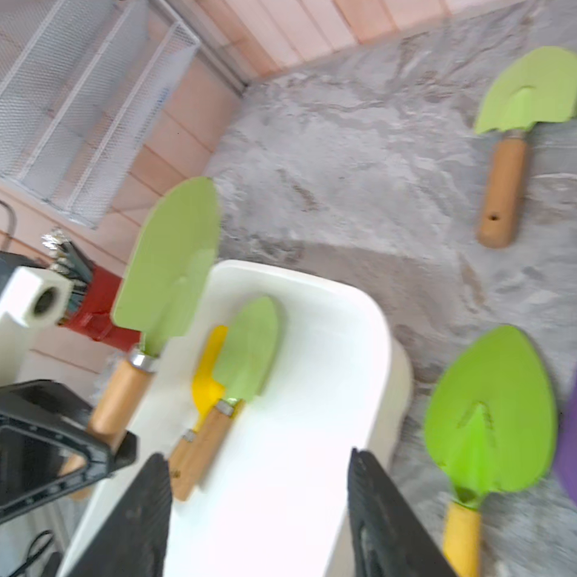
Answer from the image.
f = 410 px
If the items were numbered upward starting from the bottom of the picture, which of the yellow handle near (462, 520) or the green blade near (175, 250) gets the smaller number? The yellow handle.
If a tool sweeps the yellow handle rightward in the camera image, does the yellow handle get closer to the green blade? No.
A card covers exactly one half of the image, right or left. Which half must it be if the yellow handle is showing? Left.
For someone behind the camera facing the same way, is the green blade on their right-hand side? No.
